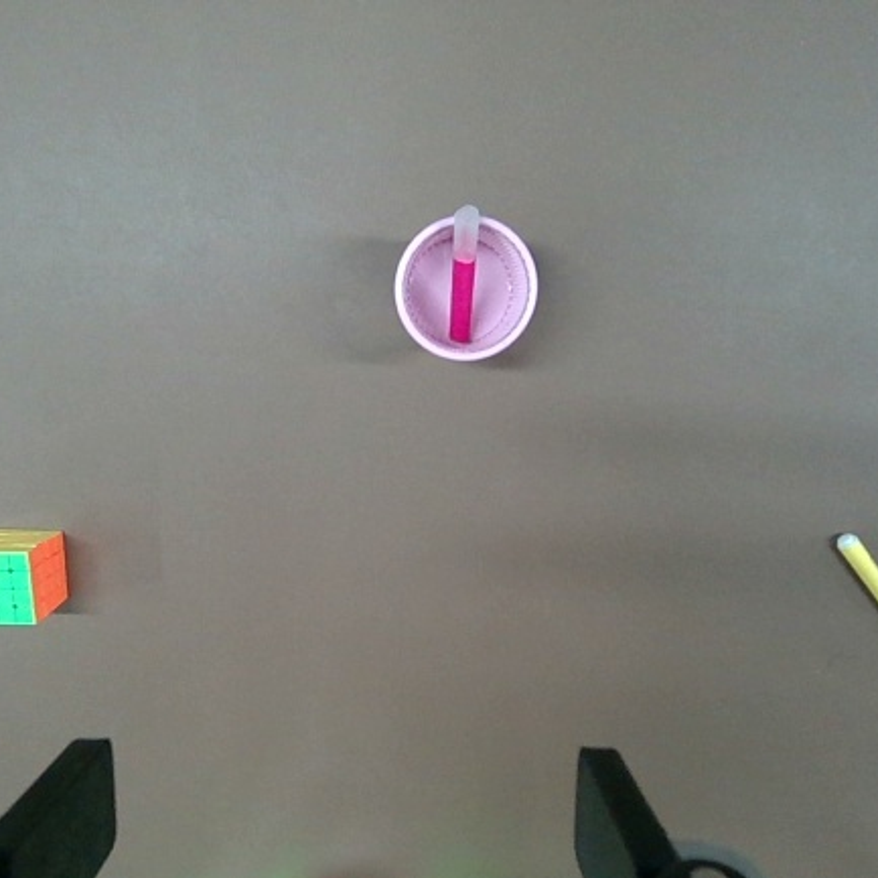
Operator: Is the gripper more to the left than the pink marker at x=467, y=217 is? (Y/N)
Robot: Y
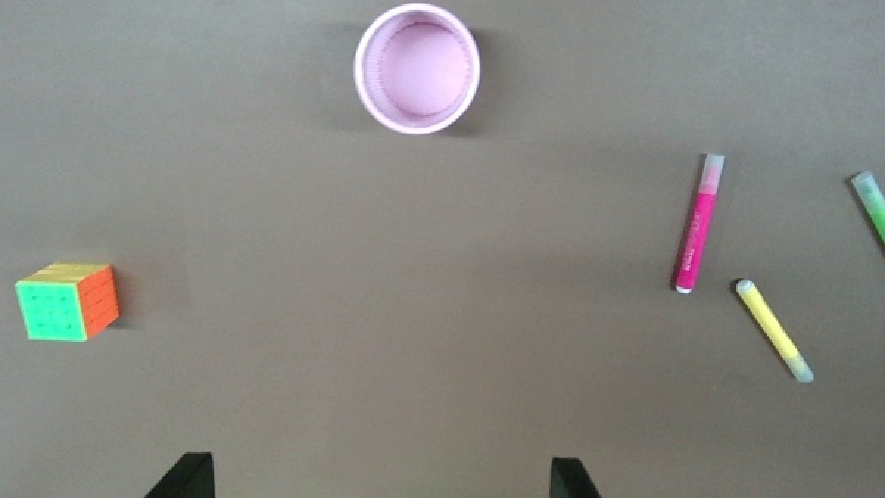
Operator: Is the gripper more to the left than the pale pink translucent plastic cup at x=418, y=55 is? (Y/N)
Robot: Y
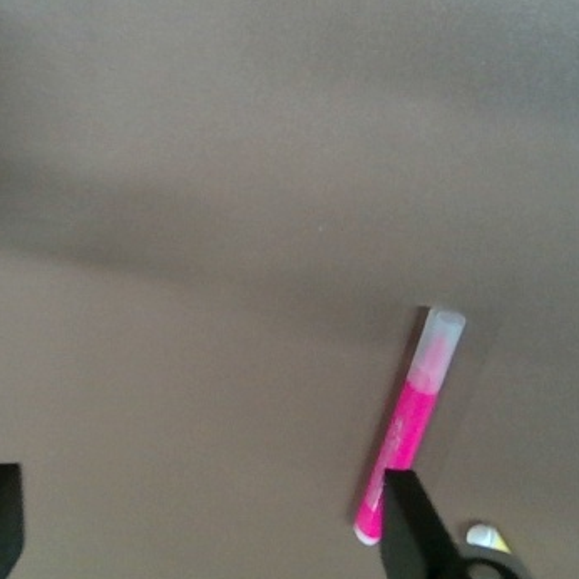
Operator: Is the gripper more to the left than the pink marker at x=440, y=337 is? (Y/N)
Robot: Y
